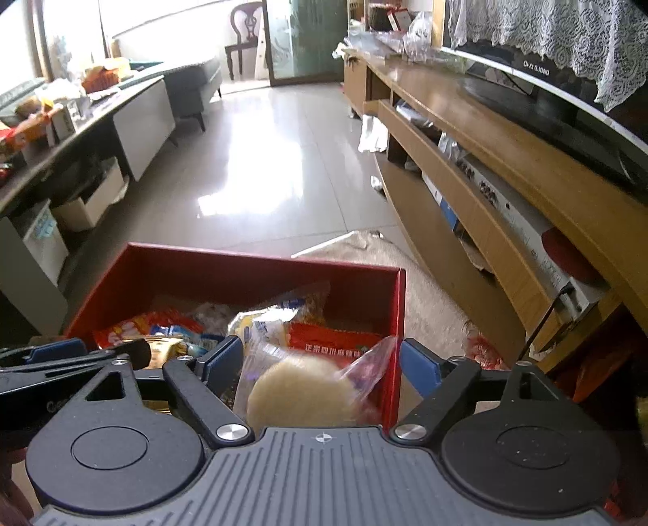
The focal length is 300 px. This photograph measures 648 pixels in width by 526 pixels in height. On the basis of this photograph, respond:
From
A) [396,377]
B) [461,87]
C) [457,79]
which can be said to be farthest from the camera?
[457,79]

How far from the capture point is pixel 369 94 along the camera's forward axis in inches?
40.11

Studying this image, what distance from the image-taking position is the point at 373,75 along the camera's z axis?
95.5cm

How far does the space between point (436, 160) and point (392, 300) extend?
33.0 cm

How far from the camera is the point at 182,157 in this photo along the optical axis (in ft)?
3.979

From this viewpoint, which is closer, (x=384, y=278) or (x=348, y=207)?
(x=384, y=278)

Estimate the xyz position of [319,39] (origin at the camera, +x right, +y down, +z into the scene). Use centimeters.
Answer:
(-3.5, -193.6, 194.5)

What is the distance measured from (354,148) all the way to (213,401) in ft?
4.027

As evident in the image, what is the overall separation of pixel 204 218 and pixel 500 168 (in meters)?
0.814

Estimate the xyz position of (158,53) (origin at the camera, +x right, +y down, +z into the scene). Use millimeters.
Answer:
(-1833, -2444, 2294)

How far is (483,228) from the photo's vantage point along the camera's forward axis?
1.142 feet

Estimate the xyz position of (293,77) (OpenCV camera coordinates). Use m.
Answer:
(-0.250, -1.600, 2.088)

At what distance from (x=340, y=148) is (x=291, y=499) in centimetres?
125.3

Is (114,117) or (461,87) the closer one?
(461,87)

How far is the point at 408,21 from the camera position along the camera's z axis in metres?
0.871

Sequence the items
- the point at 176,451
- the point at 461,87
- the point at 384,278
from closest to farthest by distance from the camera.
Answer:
1. the point at 176,451
2. the point at 384,278
3. the point at 461,87

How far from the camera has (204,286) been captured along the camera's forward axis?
279mm

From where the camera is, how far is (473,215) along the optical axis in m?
0.369

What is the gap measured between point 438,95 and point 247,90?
2.140 m

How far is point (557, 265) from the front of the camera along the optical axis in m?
0.254

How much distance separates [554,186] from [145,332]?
43.8cm

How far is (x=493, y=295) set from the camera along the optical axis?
47.6 centimetres

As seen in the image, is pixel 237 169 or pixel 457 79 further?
pixel 237 169
